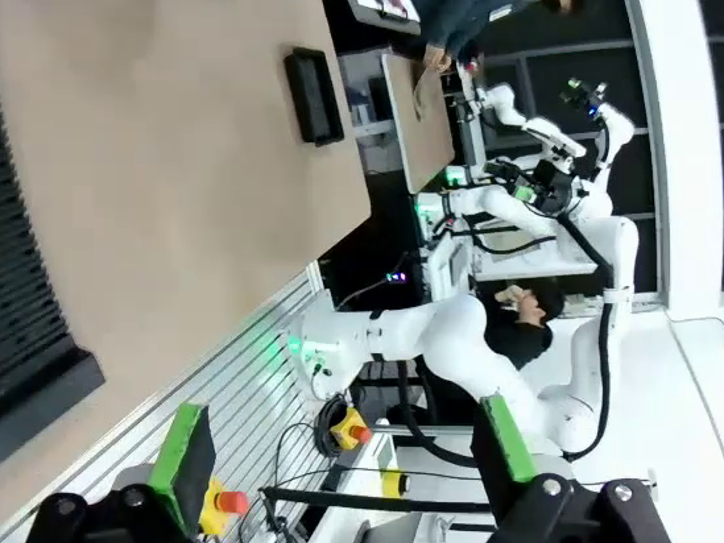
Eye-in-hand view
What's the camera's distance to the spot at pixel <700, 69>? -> 326.7 centimeters.
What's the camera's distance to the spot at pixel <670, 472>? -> 257.7 centimeters.
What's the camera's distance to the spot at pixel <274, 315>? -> 98.0 centimeters.
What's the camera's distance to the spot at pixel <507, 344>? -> 262.9 centimeters.
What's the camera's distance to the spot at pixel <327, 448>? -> 110.7 centimeters.
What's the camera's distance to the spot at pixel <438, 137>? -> 249.3 centimeters.
